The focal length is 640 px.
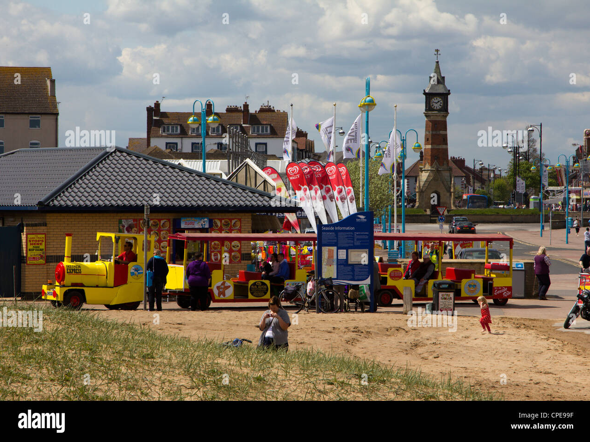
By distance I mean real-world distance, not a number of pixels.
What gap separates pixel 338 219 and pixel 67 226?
18.7 metres

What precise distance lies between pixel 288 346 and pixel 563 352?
581 centimetres

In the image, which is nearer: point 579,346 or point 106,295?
point 579,346

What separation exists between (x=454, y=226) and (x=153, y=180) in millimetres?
46721

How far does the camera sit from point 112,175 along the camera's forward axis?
75.1 ft

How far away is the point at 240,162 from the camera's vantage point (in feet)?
170

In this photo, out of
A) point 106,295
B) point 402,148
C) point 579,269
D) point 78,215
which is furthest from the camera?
point 402,148

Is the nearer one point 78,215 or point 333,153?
point 78,215

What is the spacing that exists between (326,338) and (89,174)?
12694 mm

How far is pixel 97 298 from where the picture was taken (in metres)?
16.4

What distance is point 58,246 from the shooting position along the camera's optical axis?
20.7m

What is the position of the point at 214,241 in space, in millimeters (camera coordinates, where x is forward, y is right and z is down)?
(18753, -2372, 589)

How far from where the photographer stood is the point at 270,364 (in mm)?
8922

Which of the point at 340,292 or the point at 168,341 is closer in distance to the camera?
the point at 168,341

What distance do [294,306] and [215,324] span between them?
17.4ft

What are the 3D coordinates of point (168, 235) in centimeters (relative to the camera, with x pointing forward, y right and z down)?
(2005, -396, 46)

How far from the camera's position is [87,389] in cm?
722

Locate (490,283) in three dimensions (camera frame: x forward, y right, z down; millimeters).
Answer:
(20056, 6135, 1950)

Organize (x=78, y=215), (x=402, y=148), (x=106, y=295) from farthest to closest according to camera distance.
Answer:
(x=402, y=148)
(x=78, y=215)
(x=106, y=295)

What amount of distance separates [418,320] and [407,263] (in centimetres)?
804

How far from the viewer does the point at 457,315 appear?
17.5m

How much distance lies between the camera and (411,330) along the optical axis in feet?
48.6

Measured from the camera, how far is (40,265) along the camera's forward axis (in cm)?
2040
